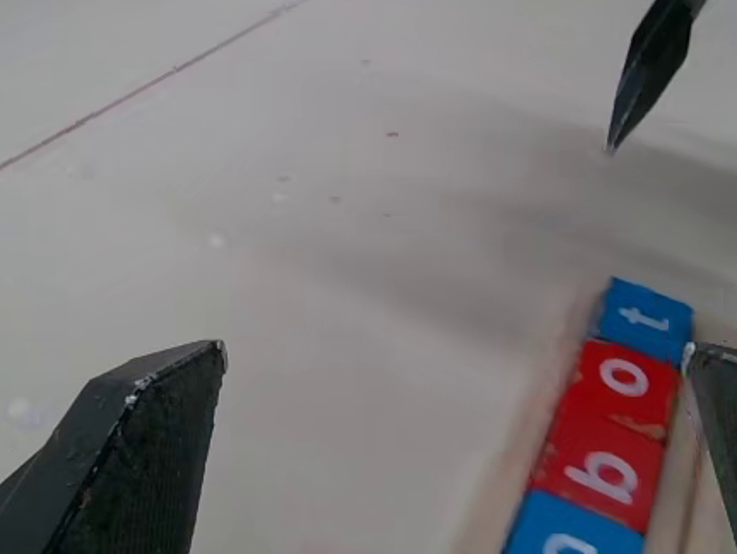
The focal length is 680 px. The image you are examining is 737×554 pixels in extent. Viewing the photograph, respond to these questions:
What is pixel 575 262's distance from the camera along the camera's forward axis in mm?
265

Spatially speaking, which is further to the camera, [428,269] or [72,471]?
[428,269]

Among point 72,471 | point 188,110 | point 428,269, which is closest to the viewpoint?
point 72,471

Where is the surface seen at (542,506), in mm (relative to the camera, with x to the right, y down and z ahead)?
(46, 62, 175)

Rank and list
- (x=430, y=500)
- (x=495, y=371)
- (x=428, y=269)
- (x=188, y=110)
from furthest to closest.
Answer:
(x=188, y=110) > (x=428, y=269) > (x=495, y=371) > (x=430, y=500)

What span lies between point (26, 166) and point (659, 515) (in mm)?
263

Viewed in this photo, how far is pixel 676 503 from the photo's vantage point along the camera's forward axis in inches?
7.24

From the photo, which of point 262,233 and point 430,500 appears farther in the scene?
point 262,233

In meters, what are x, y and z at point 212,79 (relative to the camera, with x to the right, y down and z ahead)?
(-0.077, -0.098, 0.343)

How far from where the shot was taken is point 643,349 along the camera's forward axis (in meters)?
0.222

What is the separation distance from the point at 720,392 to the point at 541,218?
20.0cm

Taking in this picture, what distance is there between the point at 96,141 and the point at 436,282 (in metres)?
0.161

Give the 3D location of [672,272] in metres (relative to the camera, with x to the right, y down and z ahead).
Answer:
(0.121, -0.002, 0.266)

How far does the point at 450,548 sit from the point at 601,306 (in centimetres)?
11.0

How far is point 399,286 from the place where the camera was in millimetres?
246

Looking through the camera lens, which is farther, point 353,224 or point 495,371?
point 353,224

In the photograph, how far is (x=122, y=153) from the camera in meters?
0.291

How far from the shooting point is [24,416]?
0.627 feet

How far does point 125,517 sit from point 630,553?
14.3 centimetres

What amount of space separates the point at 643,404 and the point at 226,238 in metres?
0.157

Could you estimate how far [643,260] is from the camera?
27.0 cm

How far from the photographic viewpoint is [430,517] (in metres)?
0.180

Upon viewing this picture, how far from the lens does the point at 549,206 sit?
0.954 feet
